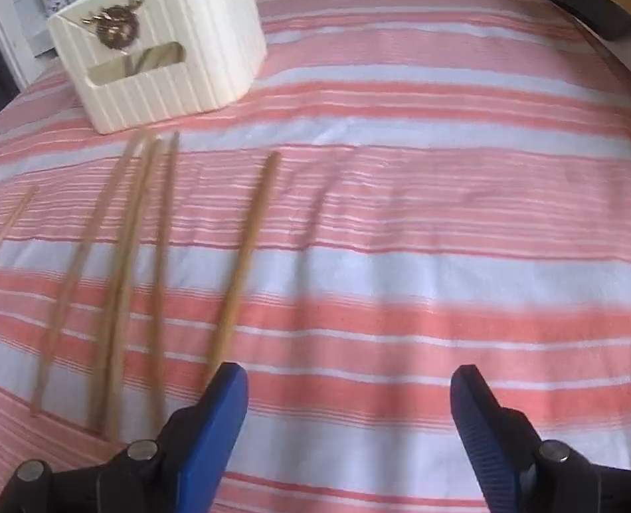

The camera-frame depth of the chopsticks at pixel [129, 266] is 21.2 centimeters.
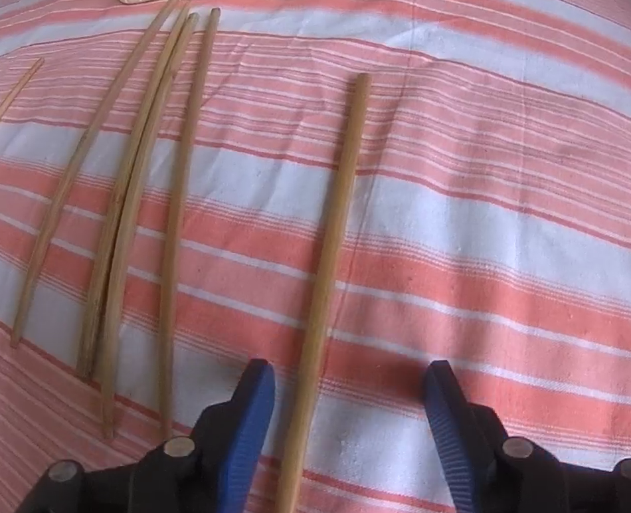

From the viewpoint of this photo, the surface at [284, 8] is 21.6 centimeters away.
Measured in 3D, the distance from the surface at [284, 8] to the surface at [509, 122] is 15.0 centimeters.
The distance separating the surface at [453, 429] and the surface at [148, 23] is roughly 28.5 centimeters.
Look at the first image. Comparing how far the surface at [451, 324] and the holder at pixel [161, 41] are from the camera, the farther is the holder at pixel [161, 41].
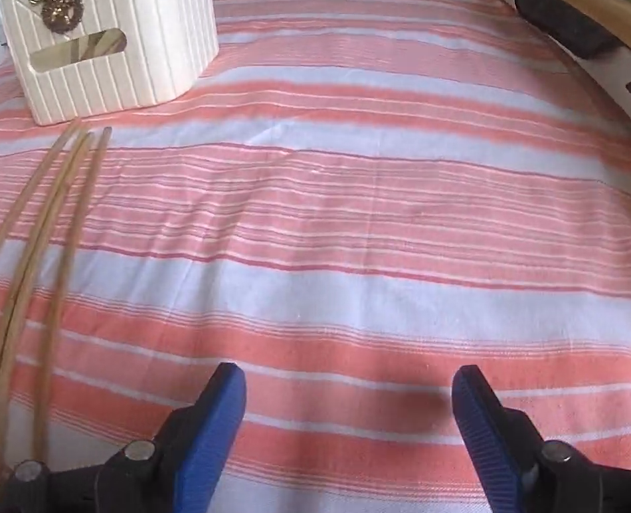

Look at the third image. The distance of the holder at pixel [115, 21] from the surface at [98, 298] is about 19.5 centimeters.
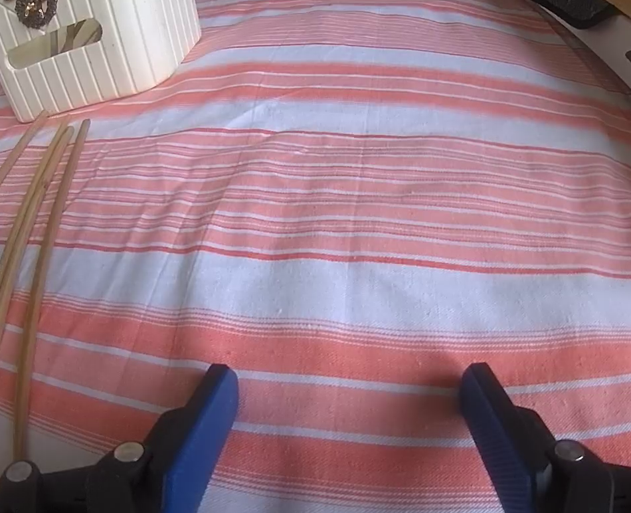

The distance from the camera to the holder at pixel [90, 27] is 21.5 centimeters.
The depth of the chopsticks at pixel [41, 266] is 16.1 centimeters.
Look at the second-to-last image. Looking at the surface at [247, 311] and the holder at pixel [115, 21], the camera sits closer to the surface at [247, 311].
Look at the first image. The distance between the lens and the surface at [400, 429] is 13.8 centimeters.
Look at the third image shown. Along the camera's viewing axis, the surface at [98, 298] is 15.9 centimeters out.
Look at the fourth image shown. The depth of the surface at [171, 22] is 25.9 centimeters.
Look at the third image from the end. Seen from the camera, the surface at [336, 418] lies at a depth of 12.1 centimeters.
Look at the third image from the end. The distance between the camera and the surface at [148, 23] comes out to 22.8 centimeters.
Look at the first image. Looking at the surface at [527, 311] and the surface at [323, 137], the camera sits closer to the surface at [527, 311].
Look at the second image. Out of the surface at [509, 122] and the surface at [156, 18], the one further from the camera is the surface at [156, 18].
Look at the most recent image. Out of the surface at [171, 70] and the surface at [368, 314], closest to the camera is the surface at [368, 314].
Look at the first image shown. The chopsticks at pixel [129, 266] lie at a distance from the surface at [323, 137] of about 14.4 centimeters.
